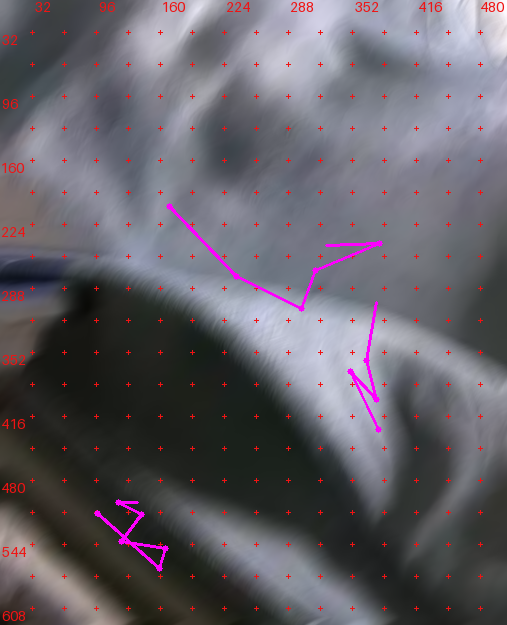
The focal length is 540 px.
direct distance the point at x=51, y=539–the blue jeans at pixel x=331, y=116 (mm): 147
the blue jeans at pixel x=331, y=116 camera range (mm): 155
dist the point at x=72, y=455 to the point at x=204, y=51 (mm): 112
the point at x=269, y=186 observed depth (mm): 153
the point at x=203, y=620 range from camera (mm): 147
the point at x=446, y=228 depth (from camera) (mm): 179
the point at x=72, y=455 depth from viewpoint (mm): 120
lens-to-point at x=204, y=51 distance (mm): 136
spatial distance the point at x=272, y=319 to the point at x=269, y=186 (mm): 53
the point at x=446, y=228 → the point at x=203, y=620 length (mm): 153
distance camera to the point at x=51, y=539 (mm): 127
